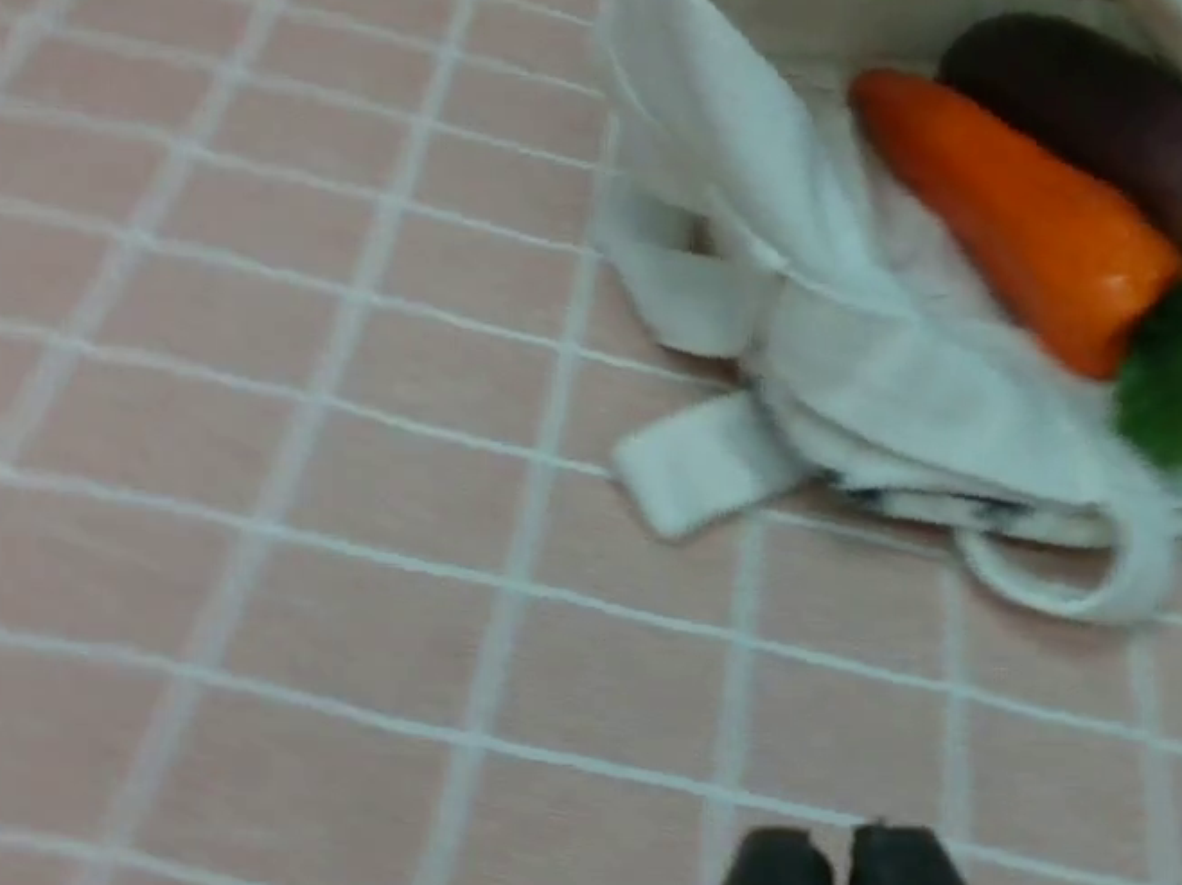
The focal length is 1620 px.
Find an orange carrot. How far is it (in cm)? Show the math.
Location: (1073, 259)
Endpoints: (964, 249), (1055, 157)
Size in pixels = √((1055 − 964)² + (249 − 157)²) = 129 px
Real size ≈ 3.2 cm
Depth = focal length × real size / size in pixels = 1620 × 3.2 / 129 = 40.2 cm
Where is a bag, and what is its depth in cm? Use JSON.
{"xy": [730, 121], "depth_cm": 28.6}
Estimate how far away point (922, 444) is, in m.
0.318
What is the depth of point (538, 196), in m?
0.404
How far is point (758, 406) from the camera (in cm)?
35.0
